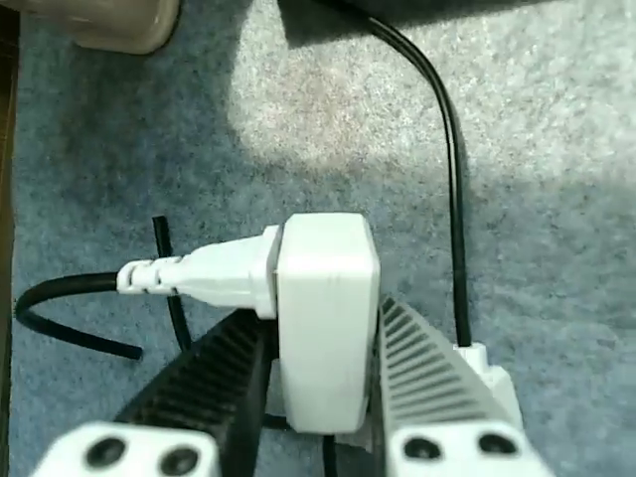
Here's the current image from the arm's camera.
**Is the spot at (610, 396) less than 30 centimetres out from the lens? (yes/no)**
Yes.

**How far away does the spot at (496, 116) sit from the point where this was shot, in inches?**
5 inches, roughly.

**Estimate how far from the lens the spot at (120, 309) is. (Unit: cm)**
Approximately 19 centimetres.

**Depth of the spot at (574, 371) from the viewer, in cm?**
Roughly 12 centimetres.

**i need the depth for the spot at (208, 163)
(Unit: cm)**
The camera is 17 centimetres from the spot at (208, 163).

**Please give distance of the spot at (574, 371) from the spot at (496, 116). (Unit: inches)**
Estimated: 3 inches.

